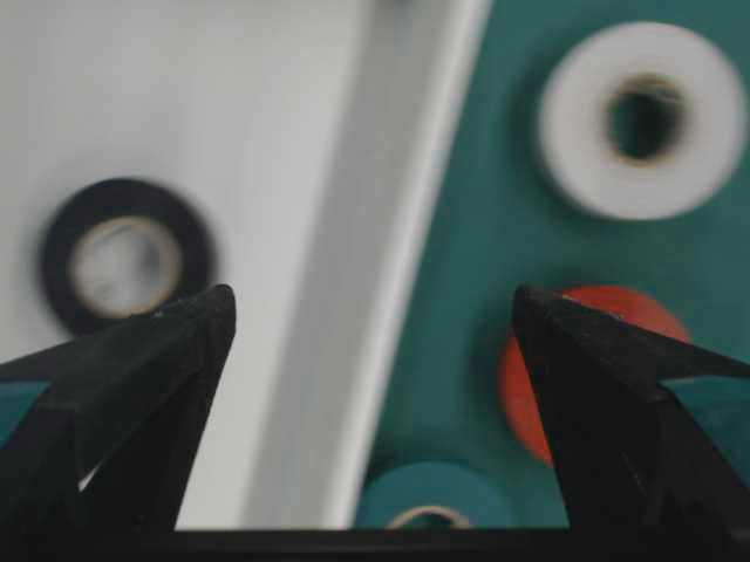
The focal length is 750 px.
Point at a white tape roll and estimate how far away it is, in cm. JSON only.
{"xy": [660, 69], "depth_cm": 28.4}
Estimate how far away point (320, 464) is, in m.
0.281
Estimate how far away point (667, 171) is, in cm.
28.4
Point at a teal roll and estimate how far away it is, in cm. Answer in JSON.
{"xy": [420, 494], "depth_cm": 28.5}
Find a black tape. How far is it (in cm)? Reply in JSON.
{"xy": [108, 199], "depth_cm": 27.6}
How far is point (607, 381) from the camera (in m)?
0.113
